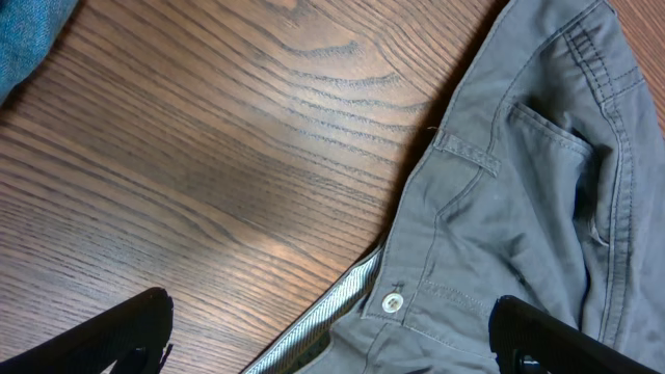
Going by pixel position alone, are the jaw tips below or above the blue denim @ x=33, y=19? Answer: below
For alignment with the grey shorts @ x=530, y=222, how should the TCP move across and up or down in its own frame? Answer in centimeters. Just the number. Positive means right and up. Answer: [+14.6, -6.0]
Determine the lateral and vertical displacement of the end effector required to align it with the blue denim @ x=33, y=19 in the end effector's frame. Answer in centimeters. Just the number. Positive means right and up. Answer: [-11.6, +7.4]
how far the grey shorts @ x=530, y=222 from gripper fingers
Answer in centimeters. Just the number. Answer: 21.3
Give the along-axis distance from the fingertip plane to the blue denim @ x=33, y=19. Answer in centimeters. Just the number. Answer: 7.5
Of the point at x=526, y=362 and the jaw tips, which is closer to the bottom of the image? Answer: the point at x=526, y=362
